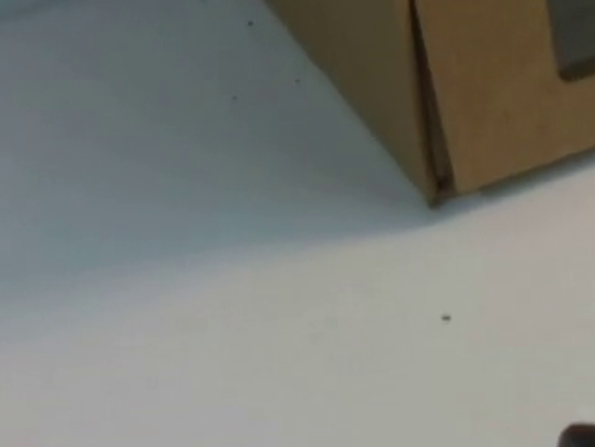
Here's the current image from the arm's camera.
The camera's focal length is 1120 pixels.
Euclidean the surface at column 338, row 266–the surface at column 139, row 102 (centimetres): 20.3
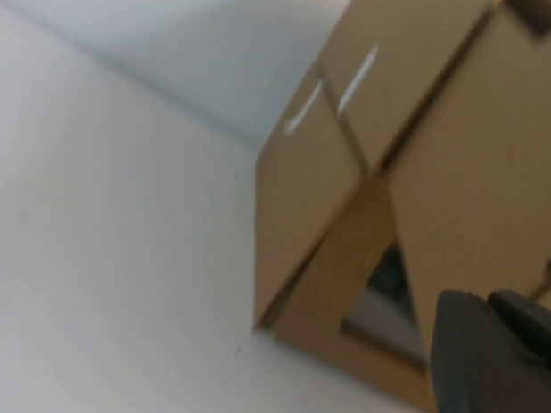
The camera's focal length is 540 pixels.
Euclidean the surface at column 268, row 70–the surface at column 390, row 125 (centimetres): 39.7
